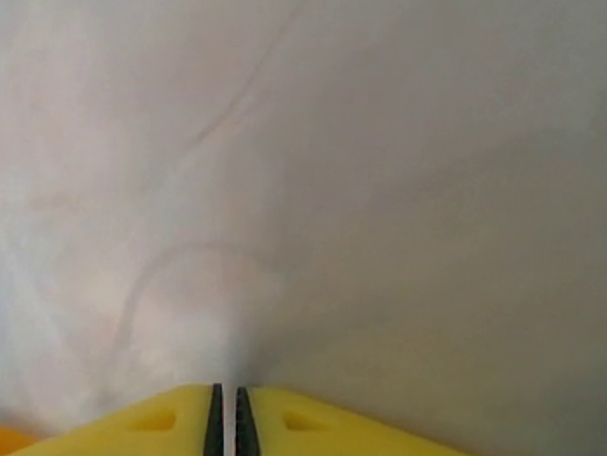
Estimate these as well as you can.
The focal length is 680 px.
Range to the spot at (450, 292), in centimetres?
The spot at (450, 292) sits about 7.1 cm away.
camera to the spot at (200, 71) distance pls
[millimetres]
About 79 mm from the camera.
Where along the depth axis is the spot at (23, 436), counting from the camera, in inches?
Looks like 5.7 in.
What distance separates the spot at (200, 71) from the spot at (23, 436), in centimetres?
It comes to 10.3 cm.
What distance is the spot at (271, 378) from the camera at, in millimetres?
About 92 mm.
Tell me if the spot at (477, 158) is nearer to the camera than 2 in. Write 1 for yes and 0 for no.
0
